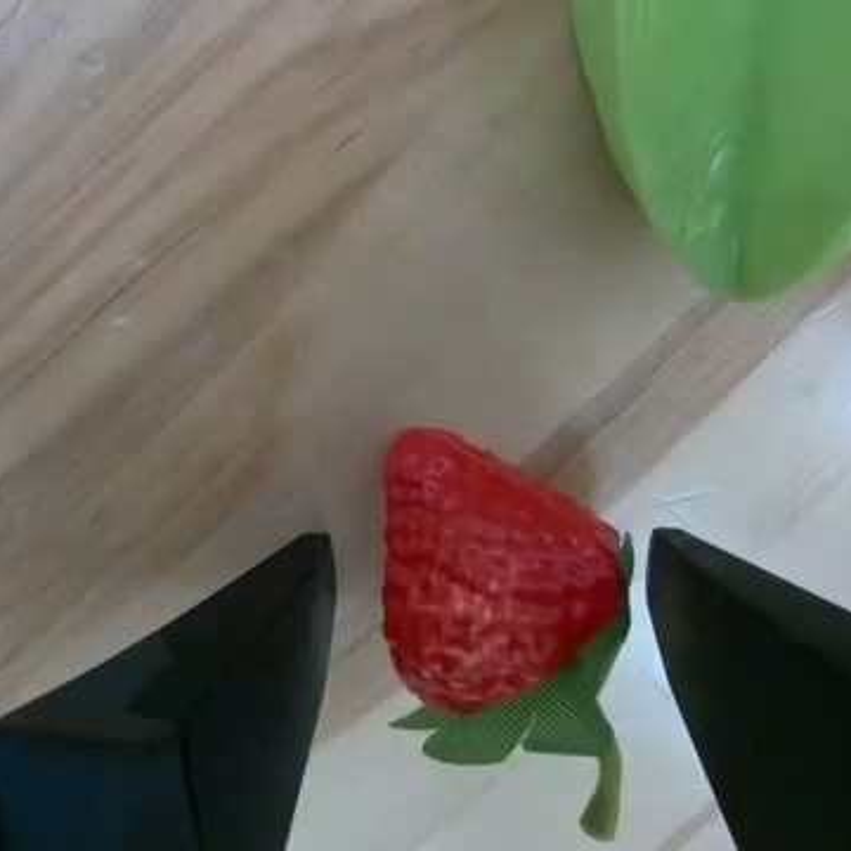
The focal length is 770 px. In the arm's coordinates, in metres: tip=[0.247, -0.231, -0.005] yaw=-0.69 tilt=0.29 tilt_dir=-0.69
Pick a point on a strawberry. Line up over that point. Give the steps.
Strawberry: at (483, 575)
Where the gripper would land: (484, 567)
Gap right in the picture ≈ -0.006 m
Gap up in the picture ≈ 0.007 m
Picture right, in the arm's axes = (cos(yaw), sin(yaw)) = (cos(-0.69), sin(-0.69)) = (0.771, -0.637)
Picture up, in the arm's axes = (-sin(yaw), cos(yaw)) = (0.637, 0.771)
Move = gap right × picture right + gap up × picture up = -0.006 × (0.771, -0.637) + 0.007 × (0.637, 0.771) = (0.000, 0.009) m
Goal = tip + move = (0.247, -0.231) + (0.000, 0.009) = (0.247, -0.222) m
Length of the move = √(0.000² + 0.009²) = 0.009 m
Lined up before the move (within 0.02 m)? 0.009 < 0.02, so yes
